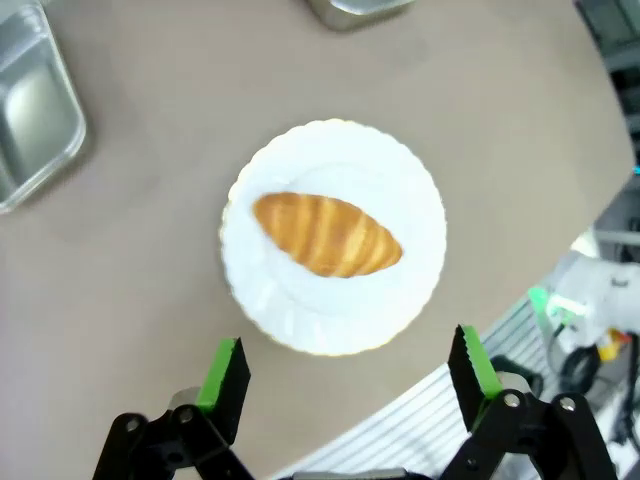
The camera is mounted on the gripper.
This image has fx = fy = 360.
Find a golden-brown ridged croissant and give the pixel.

(327, 235)

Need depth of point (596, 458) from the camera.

61 mm

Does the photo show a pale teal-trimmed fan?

nope

